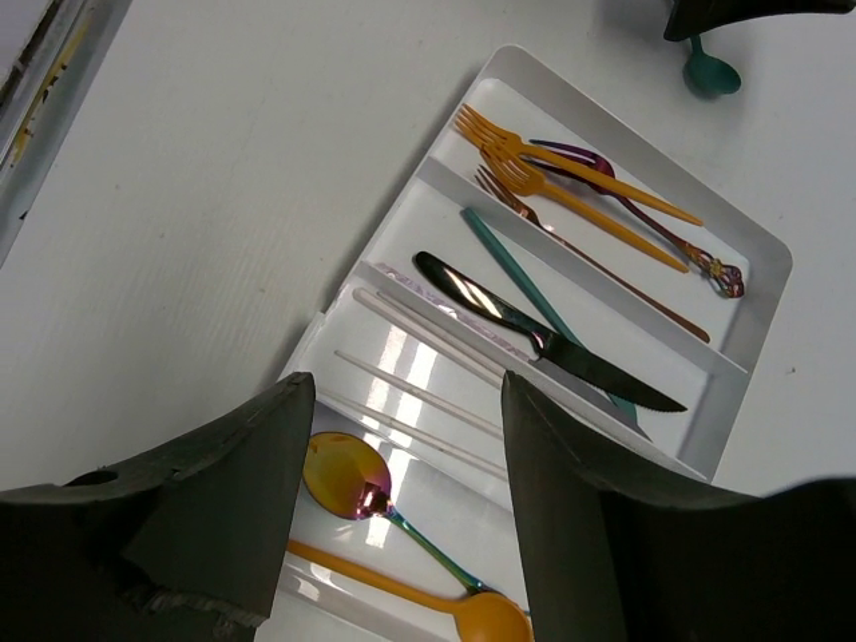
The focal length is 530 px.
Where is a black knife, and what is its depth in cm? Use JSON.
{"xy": [571, 357], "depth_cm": 35.2}
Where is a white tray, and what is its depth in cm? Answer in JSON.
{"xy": [515, 90], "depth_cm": 37.7}
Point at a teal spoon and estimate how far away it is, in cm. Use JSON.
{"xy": [709, 74], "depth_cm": 41.4}
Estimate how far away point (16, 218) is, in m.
0.292
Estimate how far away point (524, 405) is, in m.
0.119
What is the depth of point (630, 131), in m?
0.357
